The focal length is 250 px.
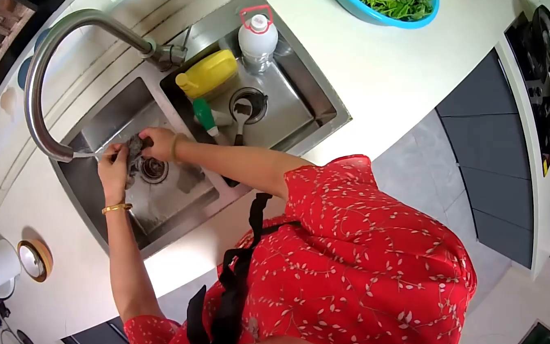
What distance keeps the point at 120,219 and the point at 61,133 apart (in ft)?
1.264

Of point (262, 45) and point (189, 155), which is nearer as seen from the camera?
point (189, 155)

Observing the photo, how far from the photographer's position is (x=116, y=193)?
1.204ft

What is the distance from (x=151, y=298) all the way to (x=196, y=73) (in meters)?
0.459

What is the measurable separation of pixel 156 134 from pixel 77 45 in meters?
0.295

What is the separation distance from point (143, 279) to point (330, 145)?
1.557 ft

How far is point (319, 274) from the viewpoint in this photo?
0.180m

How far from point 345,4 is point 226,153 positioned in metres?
0.458

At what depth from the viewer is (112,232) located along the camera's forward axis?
0.344m

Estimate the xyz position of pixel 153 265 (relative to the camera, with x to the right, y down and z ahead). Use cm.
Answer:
(-31.1, 25.0, 57.0)

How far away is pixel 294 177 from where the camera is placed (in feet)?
0.942

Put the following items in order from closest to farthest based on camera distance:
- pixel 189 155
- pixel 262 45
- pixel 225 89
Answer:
1. pixel 189 155
2. pixel 262 45
3. pixel 225 89

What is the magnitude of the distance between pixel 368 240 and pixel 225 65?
0.487 meters

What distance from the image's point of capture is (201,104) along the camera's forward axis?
1.649 ft

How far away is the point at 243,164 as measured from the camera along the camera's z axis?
0.362 meters

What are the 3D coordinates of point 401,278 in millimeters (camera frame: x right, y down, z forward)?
(79, 67, 133)

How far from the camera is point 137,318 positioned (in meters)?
0.272

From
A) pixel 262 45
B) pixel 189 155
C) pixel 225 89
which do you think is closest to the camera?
pixel 189 155

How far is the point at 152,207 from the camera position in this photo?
0.759m

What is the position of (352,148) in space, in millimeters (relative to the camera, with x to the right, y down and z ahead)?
(187, -54, 582)

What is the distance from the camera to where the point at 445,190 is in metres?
1.468
